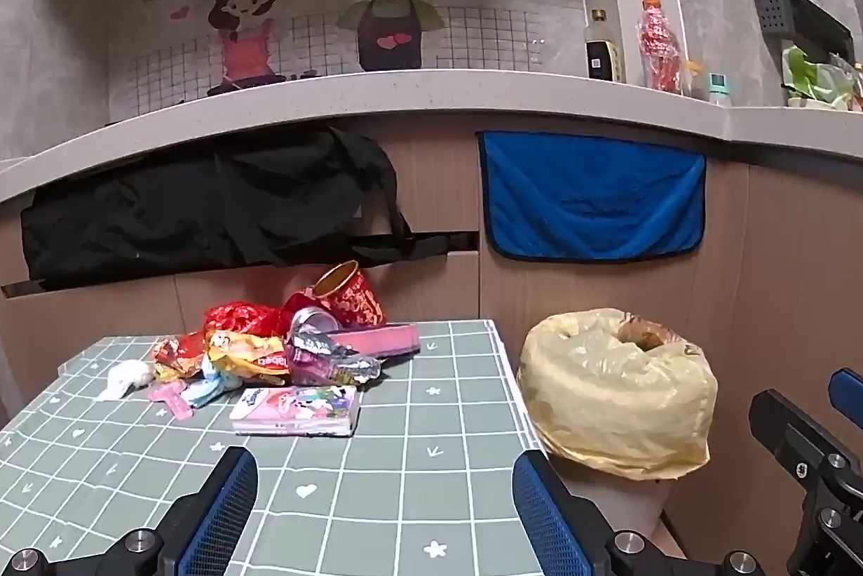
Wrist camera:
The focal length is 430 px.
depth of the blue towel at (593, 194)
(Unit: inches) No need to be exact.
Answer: It's about 20 inches away.
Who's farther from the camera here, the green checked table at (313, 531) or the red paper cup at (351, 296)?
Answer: It would be the red paper cup.
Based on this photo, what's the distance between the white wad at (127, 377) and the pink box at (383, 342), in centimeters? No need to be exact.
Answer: Just about 31 centimeters.
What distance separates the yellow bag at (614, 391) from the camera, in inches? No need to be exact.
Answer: Roughly 15 inches from the viewpoint.
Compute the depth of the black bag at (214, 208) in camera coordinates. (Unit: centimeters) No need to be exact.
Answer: Somewhere near 53 centimeters.
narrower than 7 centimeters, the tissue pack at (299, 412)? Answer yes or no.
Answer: Yes
